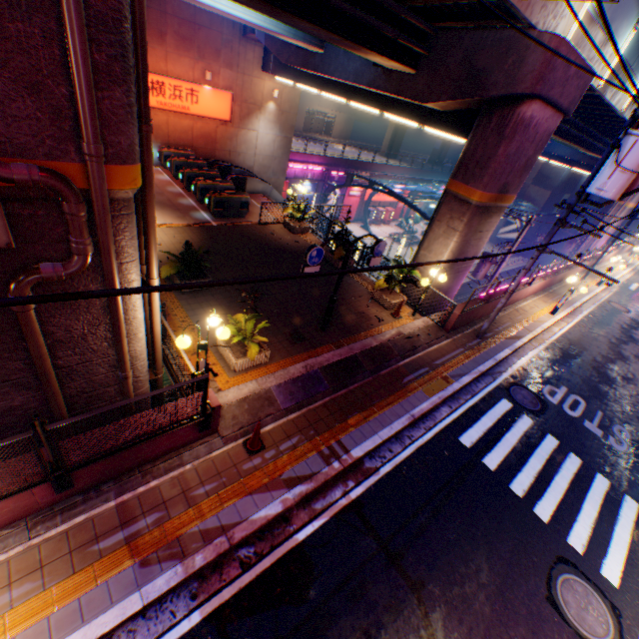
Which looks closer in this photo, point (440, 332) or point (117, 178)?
point (117, 178)

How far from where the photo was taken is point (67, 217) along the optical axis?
4.13 metres

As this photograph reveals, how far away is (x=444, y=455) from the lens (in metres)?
8.45

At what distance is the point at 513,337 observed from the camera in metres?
14.2

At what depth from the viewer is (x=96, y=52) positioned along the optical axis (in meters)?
3.58

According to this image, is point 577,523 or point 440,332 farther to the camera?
point 440,332

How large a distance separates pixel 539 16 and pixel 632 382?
1455 cm

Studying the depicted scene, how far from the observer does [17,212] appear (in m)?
4.02

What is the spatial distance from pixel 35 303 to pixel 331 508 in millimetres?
6794

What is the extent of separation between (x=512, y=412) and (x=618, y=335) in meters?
13.0

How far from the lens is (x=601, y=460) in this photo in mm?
9773

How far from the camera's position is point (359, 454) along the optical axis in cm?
760

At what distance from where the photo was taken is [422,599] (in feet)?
19.1

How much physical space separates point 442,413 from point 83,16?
10.6m

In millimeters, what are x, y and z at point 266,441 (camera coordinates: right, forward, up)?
(-1213, 7258, -2778)

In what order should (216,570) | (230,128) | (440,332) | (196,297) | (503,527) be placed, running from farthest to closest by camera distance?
(230,128), (440,332), (196,297), (503,527), (216,570)

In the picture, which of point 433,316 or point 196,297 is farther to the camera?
point 433,316

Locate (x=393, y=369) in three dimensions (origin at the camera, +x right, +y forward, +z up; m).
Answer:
(2.42, 10.38, -1.64)

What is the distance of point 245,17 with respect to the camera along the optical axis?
471 inches

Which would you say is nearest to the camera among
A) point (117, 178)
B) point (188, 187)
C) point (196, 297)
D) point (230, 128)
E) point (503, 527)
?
point (117, 178)

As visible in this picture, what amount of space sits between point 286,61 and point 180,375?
55.5ft

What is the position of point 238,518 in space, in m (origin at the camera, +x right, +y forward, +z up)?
(-1.50, 5.90, -3.68)

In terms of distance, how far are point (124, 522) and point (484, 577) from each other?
22.6 feet
